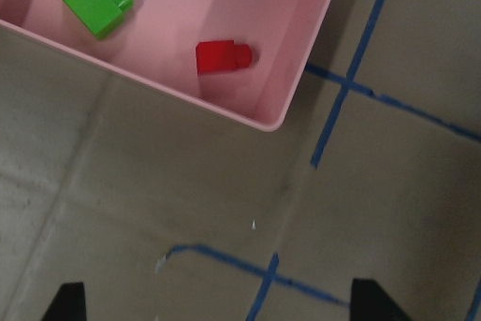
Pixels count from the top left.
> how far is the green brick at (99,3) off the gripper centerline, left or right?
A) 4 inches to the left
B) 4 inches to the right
A)
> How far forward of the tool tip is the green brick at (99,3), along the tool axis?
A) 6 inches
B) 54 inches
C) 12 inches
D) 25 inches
C)
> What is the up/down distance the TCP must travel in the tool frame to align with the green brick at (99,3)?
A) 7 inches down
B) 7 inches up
B)
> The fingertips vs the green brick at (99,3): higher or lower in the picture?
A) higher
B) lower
B)
